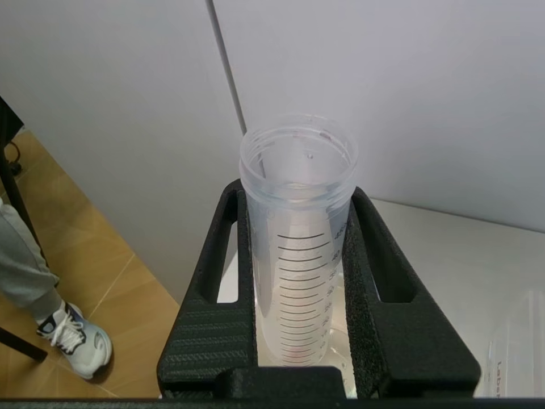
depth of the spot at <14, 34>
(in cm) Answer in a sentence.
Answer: Looking through the camera, the spot at <14, 34> is about 37.9 centimeters away.
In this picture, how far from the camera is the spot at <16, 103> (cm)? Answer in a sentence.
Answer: In this image, the depth of the spot at <16, 103> is roughly 51.8 centimeters.
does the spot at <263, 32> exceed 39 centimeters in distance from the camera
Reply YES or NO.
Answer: NO.
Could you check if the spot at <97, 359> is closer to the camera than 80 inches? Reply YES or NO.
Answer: YES.
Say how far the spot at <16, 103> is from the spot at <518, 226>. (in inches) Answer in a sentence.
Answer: The estimated distance from the spot at <518, 226> to the spot at <16, 103> is 25.0 inches.
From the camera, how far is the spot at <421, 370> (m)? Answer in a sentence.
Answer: The z-distance from the camera to the spot at <421, 370> is 0.066 meters.
